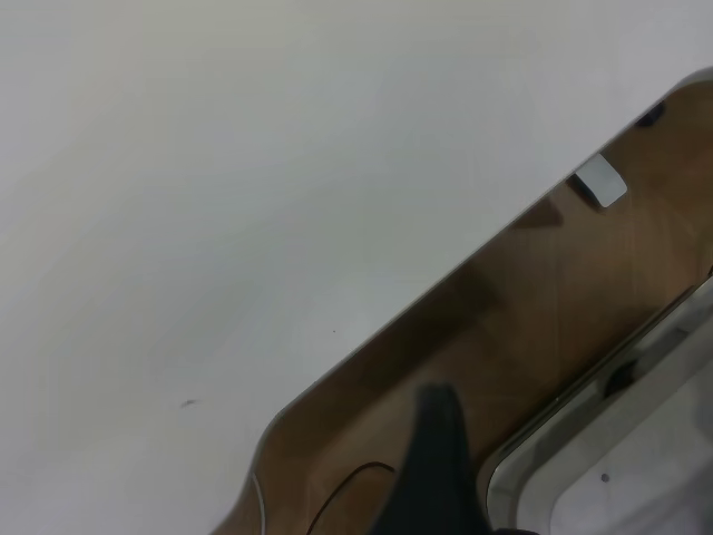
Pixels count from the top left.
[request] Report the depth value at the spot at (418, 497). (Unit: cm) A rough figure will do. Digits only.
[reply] 9
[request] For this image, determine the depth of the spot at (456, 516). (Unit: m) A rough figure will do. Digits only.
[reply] 0.08
